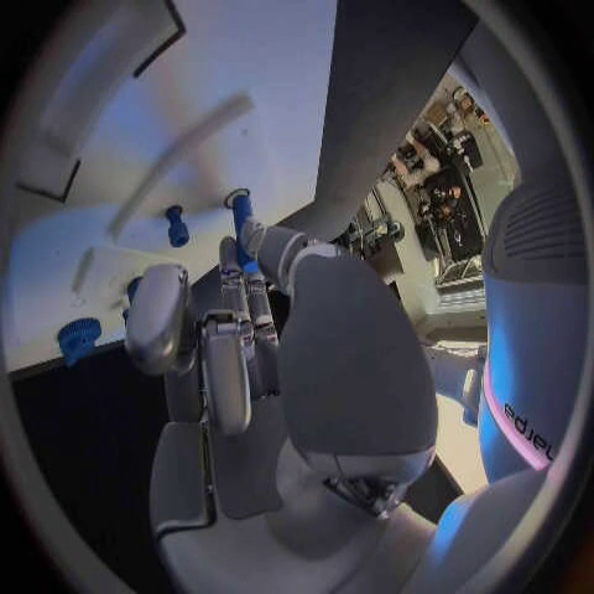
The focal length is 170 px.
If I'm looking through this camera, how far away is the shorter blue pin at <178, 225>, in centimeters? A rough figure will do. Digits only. 9
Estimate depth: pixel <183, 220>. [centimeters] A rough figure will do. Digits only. 10
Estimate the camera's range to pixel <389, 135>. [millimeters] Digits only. 148
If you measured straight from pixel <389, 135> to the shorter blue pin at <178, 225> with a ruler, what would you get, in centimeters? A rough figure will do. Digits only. 23
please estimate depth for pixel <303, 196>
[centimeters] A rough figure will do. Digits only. 19
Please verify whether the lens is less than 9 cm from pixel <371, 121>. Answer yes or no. No.
